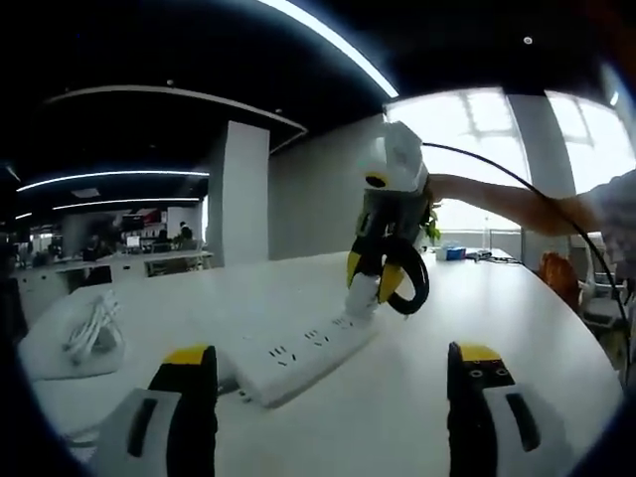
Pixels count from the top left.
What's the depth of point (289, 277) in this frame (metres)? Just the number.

0.646

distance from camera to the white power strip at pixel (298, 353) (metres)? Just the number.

0.172

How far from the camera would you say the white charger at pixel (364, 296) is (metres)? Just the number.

0.250

